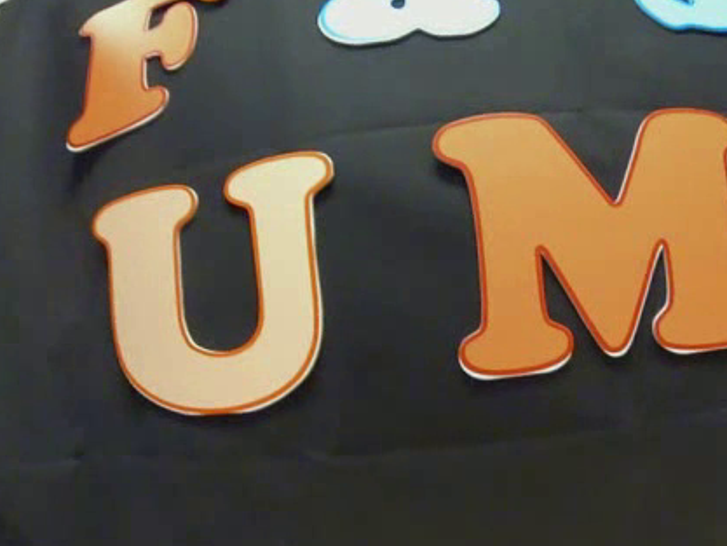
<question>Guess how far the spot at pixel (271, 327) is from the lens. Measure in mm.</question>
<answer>490 mm.</answer>
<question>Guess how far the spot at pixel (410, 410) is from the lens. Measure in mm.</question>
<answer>461 mm.</answer>
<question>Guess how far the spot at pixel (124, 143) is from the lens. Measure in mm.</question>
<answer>576 mm.</answer>
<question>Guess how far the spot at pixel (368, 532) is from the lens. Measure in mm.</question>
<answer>439 mm.</answer>
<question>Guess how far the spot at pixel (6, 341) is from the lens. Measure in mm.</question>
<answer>534 mm.</answer>
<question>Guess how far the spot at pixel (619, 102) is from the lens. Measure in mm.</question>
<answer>508 mm.</answer>
